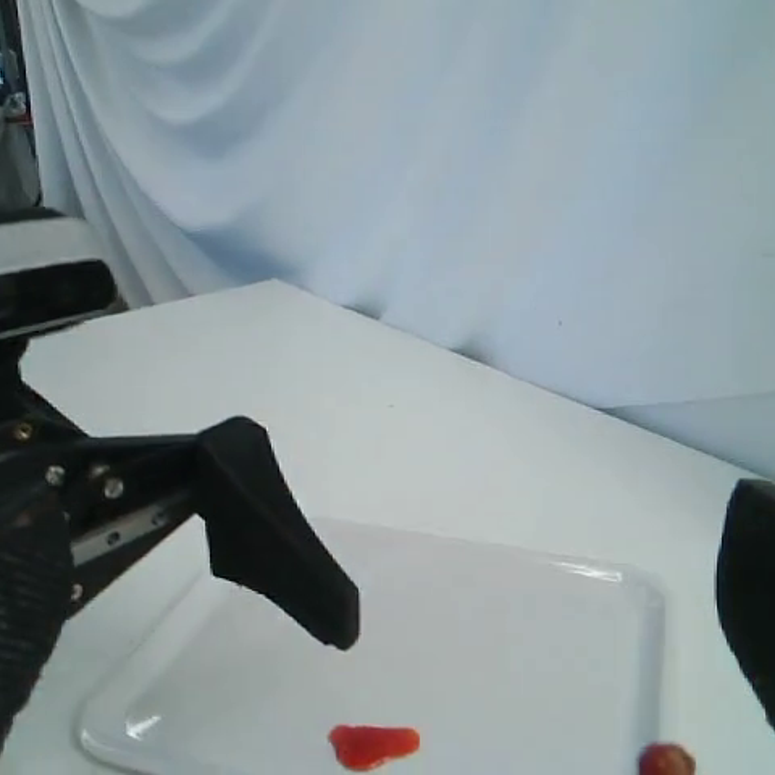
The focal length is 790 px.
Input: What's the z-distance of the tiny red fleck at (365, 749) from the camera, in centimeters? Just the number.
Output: 35.8
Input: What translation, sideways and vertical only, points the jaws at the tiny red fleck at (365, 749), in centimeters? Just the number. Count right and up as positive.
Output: [-0.6, -21.6]
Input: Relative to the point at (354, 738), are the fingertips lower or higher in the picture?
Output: higher
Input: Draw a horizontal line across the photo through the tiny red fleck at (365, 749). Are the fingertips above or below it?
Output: above
